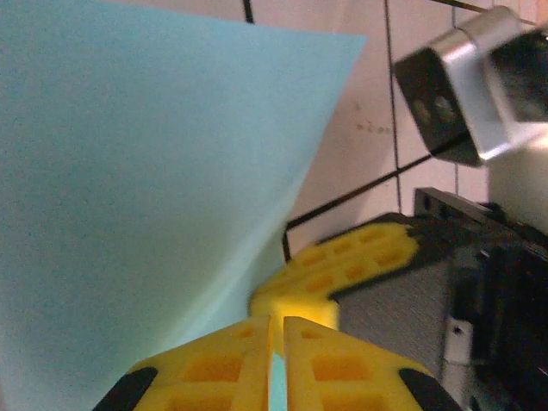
Find the distance between the teal paper at [127, 171] and the camera.
=> Depth: 9.4 centimeters.
Camera distance of point [152, 262]?
=> 10.1 centimeters from the camera.
Let me know the depth of point [311, 287].
=> Depth: 11.5 centimeters.
